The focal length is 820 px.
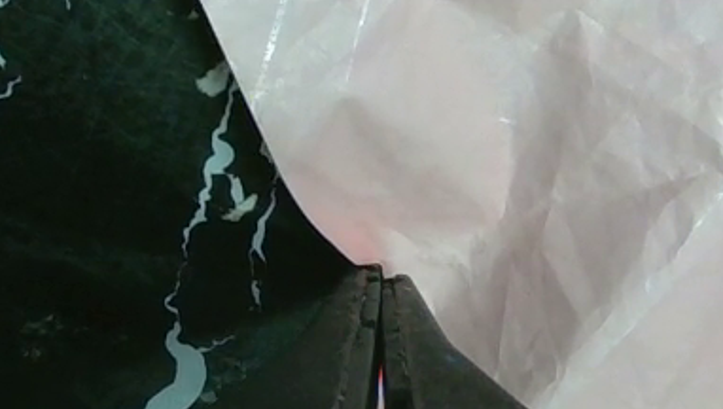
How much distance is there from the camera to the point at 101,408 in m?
0.147

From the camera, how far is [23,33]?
0.385ft

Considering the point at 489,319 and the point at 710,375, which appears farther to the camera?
the point at 710,375

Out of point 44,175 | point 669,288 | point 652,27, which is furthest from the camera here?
point 669,288

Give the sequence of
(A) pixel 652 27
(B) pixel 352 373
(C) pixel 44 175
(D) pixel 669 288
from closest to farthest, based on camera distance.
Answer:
(B) pixel 352 373
(C) pixel 44 175
(A) pixel 652 27
(D) pixel 669 288

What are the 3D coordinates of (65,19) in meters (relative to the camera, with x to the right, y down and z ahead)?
(-0.042, -0.027, 0.118)

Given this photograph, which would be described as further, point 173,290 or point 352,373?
point 173,290

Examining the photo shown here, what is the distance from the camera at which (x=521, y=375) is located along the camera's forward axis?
6.45 inches

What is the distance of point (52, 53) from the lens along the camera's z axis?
0.120m

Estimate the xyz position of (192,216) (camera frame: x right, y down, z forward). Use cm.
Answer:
(-2.8, 0.2, 13.8)

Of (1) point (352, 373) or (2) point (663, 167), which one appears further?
(2) point (663, 167)

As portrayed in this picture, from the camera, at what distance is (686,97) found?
156 millimetres

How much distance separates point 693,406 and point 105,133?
144 mm

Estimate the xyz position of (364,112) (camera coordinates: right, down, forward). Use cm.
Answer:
(0.1, -1.5, 13.7)

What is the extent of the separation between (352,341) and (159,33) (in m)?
0.055

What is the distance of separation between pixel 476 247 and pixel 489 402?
68 mm

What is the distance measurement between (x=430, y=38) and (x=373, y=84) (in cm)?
1.2

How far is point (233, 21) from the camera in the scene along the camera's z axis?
0.416 ft

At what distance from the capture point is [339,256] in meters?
0.152

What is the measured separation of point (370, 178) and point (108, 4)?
5.1cm

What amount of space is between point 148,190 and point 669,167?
0.099 meters

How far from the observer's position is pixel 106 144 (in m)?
0.128

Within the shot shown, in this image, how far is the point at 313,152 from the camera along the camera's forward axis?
0.138 m
